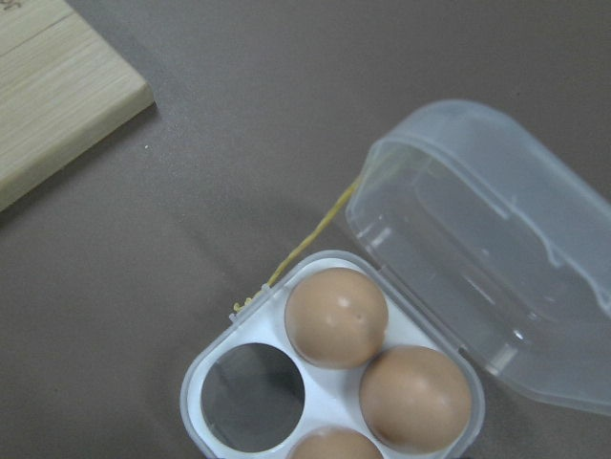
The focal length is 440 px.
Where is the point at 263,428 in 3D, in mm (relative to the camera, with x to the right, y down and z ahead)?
(-20, 91, 205)

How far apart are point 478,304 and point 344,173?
4.13 inches

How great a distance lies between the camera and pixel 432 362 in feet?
0.566

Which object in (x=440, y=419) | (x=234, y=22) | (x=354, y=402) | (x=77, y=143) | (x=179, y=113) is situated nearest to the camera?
(x=440, y=419)

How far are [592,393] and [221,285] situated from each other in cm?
16.0

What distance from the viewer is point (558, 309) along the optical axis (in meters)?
0.169

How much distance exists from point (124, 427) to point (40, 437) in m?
0.036

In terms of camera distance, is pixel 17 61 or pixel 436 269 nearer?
pixel 436 269

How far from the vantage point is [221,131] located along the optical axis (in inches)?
9.98

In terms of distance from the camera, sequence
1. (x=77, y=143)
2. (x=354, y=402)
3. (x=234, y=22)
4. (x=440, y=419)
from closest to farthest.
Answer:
(x=440, y=419) < (x=354, y=402) < (x=77, y=143) < (x=234, y=22)

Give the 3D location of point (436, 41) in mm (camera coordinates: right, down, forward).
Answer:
(86, -125, 293)

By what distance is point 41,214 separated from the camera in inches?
8.93

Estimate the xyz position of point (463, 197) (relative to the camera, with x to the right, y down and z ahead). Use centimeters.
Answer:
(6.0, -1.3, 16.9)

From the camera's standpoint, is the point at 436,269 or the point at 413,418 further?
the point at 436,269

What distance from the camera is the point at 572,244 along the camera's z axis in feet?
0.326

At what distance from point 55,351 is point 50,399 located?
0.021 meters

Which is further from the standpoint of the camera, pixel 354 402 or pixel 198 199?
pixel 198 199

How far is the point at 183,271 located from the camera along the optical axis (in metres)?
0.226

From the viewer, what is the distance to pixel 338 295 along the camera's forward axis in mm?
174

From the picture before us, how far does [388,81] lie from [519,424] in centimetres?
20.5

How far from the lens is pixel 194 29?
274 mm

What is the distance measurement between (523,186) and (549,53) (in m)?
0.254

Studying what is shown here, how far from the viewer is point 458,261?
0.618 ft
